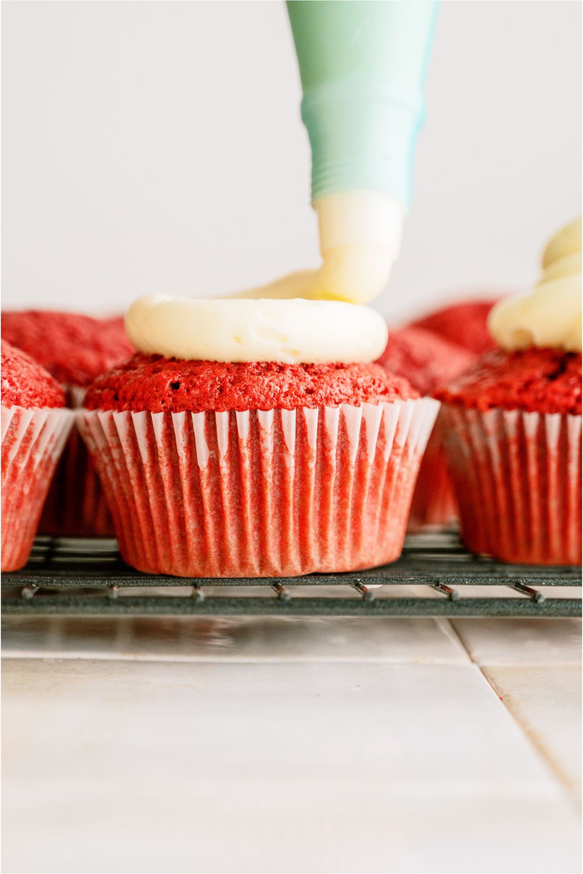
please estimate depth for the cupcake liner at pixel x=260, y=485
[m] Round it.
around 0.20 meters

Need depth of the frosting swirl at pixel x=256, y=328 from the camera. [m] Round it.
around 0.19 meters

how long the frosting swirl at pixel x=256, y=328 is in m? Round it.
around 0.05 meters

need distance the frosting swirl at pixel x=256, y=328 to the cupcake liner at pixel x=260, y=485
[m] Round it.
around 0.03 meters

